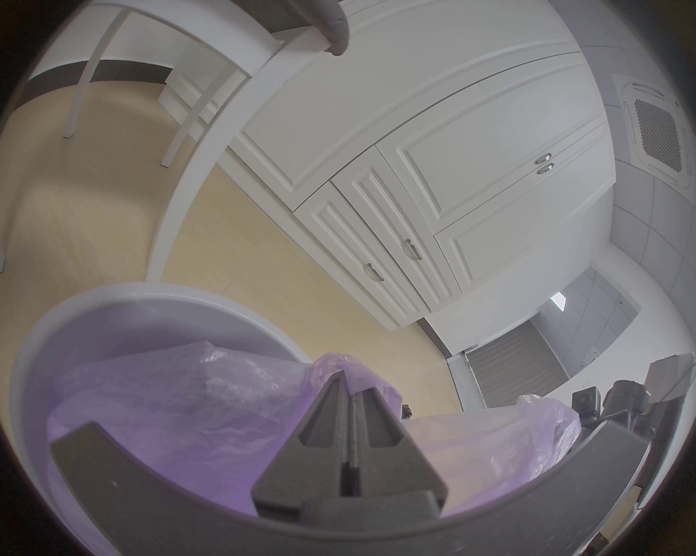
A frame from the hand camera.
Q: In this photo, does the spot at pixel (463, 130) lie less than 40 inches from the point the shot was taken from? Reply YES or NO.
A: YES
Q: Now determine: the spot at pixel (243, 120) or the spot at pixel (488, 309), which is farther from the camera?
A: the spot at pixel (488, 309)
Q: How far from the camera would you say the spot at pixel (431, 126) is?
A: ~18.3 inches
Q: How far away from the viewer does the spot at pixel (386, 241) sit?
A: ~27.6 inches
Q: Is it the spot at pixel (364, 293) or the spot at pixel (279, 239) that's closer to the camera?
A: the spot at pixel (279, 239)
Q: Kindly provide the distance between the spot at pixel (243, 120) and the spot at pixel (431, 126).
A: ~23.6 inches
